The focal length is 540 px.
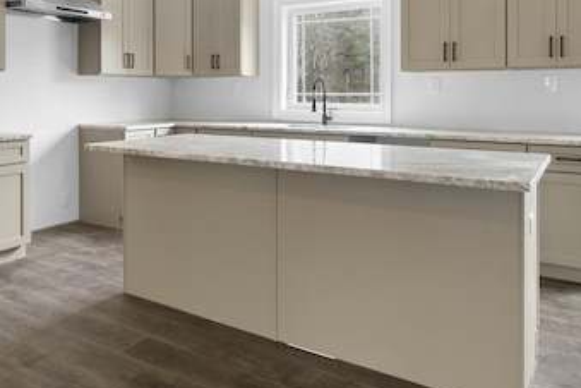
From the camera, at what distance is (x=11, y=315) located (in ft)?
9.59

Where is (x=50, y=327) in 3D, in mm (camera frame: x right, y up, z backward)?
(-1247, -683, -2790)

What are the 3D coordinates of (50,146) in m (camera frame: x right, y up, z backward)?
(-2.16, 0.42, -4.68)

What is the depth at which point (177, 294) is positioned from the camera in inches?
118

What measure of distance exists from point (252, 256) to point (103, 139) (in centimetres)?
266

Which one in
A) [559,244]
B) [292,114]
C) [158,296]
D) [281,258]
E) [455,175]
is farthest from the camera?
[292,114]

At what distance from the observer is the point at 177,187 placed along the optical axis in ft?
9.55

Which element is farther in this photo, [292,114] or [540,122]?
[292,114]

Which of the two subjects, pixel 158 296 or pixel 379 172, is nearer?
pixel 379 172

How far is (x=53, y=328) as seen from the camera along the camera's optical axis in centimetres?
277

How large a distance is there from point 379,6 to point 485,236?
3.22 m

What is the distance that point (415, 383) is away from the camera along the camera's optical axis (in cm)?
239

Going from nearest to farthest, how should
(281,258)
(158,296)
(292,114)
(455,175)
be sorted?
(455,175)
(281,258)
(158,296)
(292,114)

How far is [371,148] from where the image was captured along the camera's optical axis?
2.81 m

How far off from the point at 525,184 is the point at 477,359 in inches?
28.9

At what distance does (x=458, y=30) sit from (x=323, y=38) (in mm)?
1457

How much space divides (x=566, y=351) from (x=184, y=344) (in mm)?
1791

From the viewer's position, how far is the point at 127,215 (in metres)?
3.17

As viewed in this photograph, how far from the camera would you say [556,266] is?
12.5 ft

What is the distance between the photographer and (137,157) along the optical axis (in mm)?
3061

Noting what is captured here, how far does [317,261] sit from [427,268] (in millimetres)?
487

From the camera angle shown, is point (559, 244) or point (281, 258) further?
point (559, 244)

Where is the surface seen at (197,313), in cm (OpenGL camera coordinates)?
(-50, -62, -294)
